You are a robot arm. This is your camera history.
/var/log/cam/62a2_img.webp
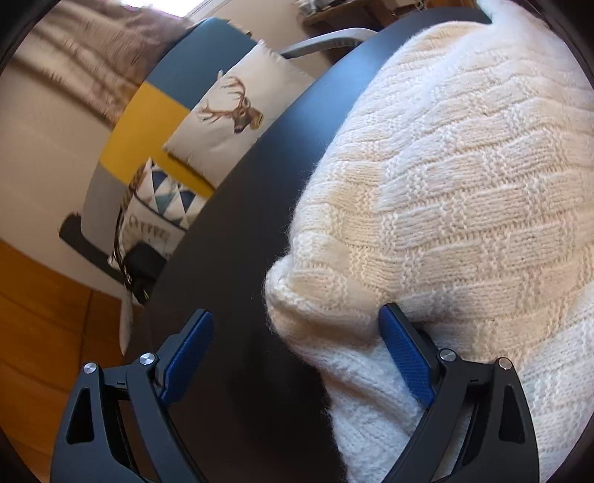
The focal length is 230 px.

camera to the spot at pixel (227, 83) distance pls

Around 590 mm.

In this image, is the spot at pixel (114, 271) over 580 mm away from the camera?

Yes

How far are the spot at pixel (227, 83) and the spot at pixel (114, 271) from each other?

Roughly 1025 mm in a straight line.

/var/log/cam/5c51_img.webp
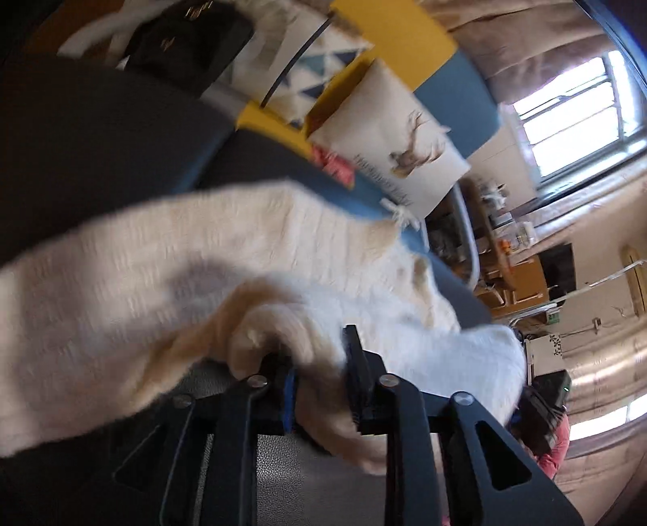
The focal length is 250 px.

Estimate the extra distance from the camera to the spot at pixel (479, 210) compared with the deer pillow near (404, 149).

My estimate is 457 mm.

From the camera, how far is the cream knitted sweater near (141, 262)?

About 131 mm.

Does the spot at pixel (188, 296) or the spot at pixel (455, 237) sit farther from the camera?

It would be the spot at pixel (455, 237).

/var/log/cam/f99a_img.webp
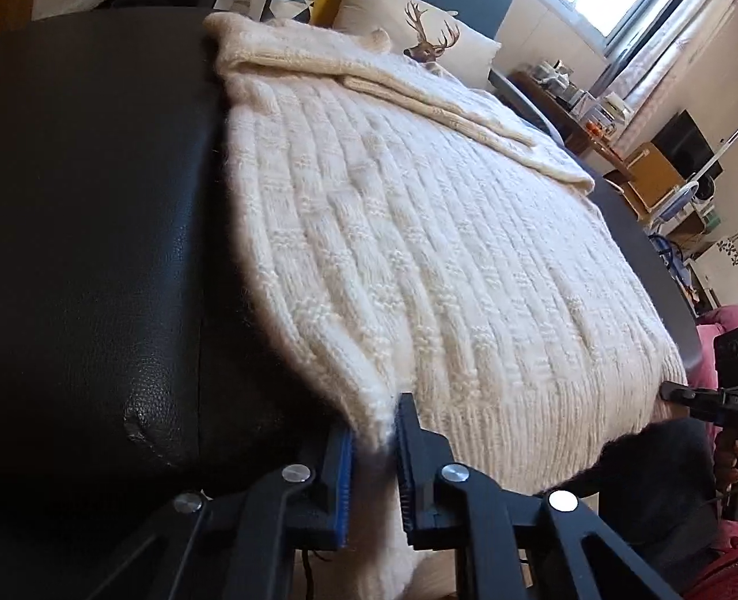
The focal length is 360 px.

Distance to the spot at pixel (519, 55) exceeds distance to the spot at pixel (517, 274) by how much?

Just about 971 mm.

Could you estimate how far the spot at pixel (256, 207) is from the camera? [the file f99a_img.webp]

Maybe 156 mm.

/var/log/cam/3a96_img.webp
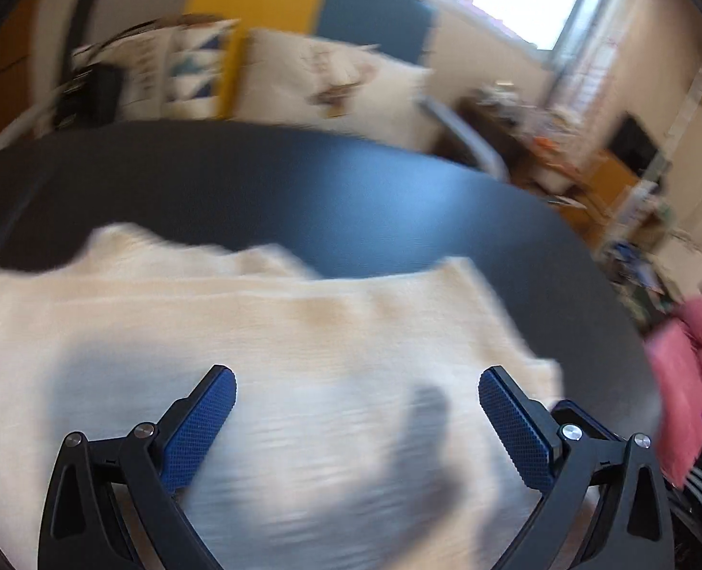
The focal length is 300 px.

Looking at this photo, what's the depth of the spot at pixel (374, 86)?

Depth: 655 mm.

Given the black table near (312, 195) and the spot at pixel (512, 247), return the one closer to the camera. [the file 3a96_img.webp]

That would be the black table near (312, 195).

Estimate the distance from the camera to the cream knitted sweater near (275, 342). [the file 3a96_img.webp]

Close to 143 mm.

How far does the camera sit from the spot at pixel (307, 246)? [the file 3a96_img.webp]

About 224 mm.

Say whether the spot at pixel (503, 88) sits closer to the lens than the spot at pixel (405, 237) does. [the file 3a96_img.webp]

No

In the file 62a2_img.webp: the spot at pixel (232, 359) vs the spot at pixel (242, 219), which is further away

The spot at pixel (242, 219) is further away.

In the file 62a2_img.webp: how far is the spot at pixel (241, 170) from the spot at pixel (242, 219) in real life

About 102 mm, straight-line.

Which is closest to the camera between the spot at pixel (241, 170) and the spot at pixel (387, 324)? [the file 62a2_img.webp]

The spot at pixel (387, 324), I think.

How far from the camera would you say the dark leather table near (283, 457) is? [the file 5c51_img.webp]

About 152 mm from the camera.

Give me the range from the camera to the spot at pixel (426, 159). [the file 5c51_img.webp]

It's about 675 mm away.

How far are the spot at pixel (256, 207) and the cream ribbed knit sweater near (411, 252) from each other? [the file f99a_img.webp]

About 80 mm, straight-line.

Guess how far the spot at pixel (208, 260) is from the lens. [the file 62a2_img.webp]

283 mm from the camera.

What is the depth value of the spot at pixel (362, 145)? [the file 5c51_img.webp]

Maybe 633 mm.

